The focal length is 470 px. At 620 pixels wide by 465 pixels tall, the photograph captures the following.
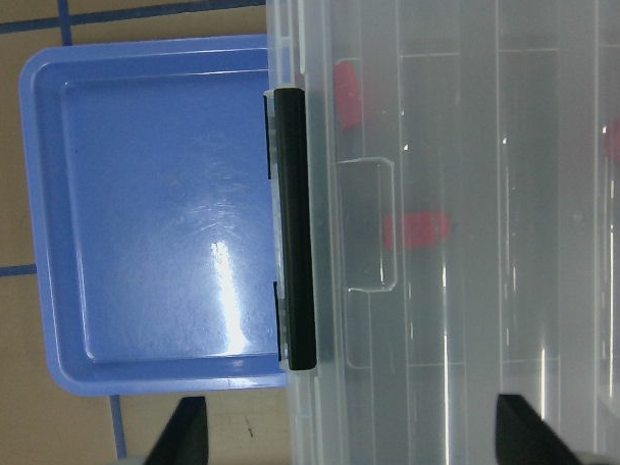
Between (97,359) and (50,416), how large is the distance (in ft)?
0.27

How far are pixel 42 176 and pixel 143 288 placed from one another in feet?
0.46

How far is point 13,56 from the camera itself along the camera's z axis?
0.47 meters

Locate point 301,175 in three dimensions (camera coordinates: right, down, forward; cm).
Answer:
(-0.5, -3.6, 29.6)

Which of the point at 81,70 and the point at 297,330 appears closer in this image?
the point at 297,330

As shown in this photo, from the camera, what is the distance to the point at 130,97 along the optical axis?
1.514ft

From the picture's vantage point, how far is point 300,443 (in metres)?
0.32

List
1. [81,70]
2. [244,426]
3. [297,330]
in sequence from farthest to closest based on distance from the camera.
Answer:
[244,426]
[81,70]
[297,330]

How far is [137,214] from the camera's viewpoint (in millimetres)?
472

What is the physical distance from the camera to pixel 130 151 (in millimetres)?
467

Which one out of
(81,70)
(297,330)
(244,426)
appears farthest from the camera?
(244,426)

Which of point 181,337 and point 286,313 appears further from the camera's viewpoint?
point 181,337

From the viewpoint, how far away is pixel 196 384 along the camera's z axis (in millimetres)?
467

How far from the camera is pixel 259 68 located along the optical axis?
1.483ft

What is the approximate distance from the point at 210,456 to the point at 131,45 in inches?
16.35

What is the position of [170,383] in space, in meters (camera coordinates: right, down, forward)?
(-0.137, 0.149, 0.468)

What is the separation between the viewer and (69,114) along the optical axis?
46.6 centimetres

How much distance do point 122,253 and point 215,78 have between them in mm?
197

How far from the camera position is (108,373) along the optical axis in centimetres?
47.6

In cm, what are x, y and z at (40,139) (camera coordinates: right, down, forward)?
(-25.5, -8.8, 44.9)

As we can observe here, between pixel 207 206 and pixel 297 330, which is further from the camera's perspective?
pixel 207 206

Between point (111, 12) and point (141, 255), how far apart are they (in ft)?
0.78

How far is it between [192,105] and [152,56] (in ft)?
0.18
